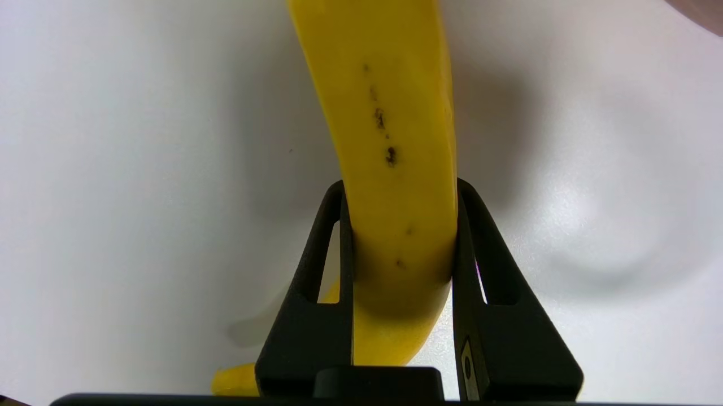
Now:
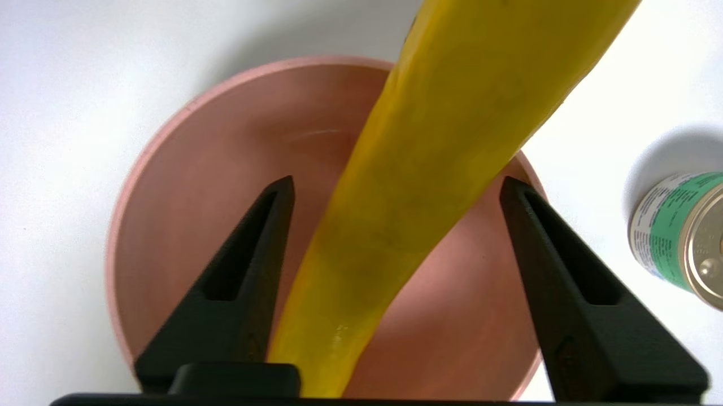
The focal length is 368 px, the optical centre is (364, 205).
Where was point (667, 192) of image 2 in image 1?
out of view
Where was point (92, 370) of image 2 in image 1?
[223, 133]
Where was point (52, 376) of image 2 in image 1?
[159, 132]
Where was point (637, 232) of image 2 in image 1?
out of view
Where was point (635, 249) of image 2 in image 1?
out of view
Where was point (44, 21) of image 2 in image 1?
out of view
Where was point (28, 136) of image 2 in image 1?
out of view
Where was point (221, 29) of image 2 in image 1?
out of view
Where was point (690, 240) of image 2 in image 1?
out of view
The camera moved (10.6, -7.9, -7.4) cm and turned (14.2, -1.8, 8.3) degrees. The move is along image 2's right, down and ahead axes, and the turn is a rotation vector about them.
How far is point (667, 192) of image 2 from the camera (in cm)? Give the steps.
Same point in image 1: out of view, so can't triangulate
Depth by eye: about 18.1 cm
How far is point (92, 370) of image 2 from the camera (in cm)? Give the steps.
Same point in image 1: (223, 133)
Lens distortion: small
Without the rotation = (223, 133) rotated by (-14.2, 1.8, -8.3) degrees = (235, 245)
Disparity in x = 235 - 92 = 143 px
Pixels from centre = 235 - 364 = -129 px
Depth = (focal length * move right - pixels from centre * move ahead) / disparity = (368 * 10.6 - (-129) * (-7.4)) / 143 = (3900.8 - 954.6) / 143 = 2946.2 / 143 = 20.6 cm
